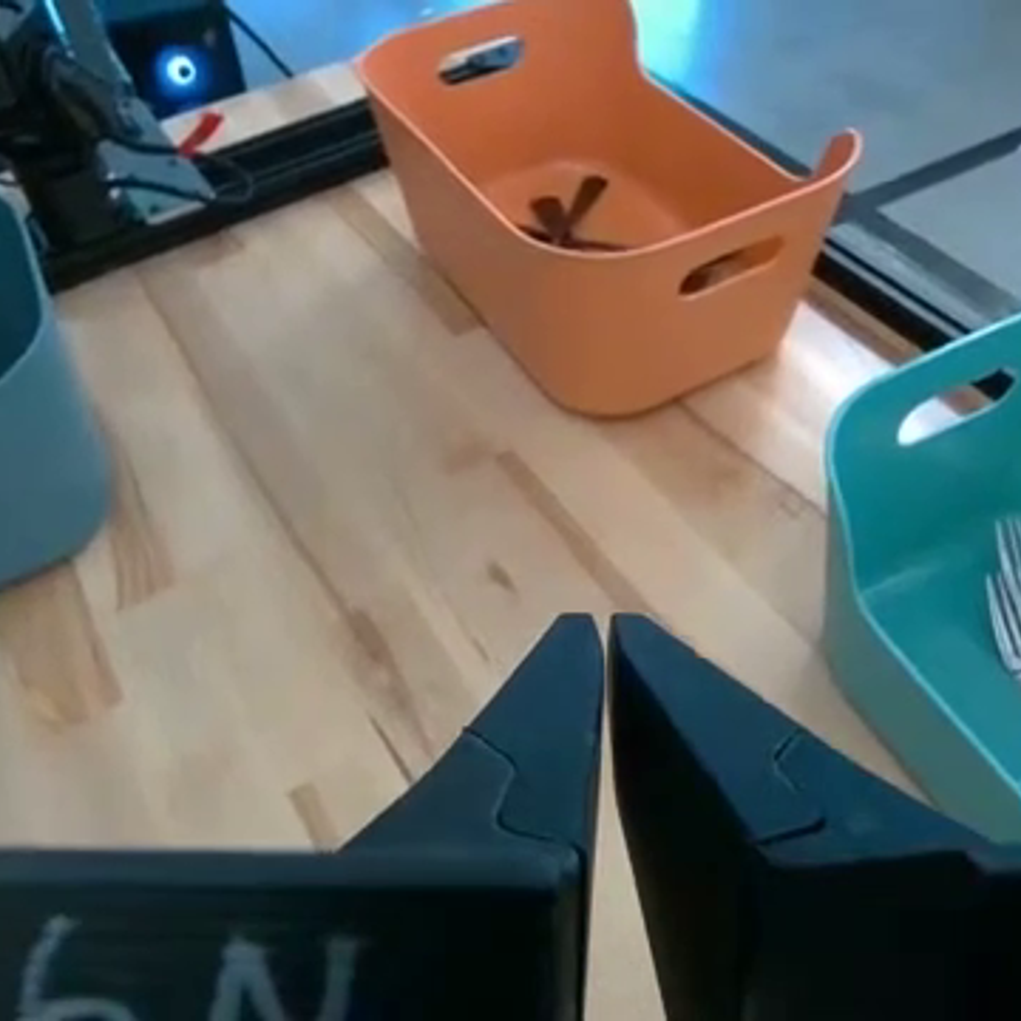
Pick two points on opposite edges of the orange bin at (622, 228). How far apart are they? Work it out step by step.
True span ≈ 29.0 cm
Edge pixels: (358, 69), (789, 316)
Span in pixels = sqrt((789 - 358)^2 + (316 - 69)^2) = 497 px
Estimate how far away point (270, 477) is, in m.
0.488
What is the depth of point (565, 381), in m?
0.480
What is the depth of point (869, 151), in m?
2.251
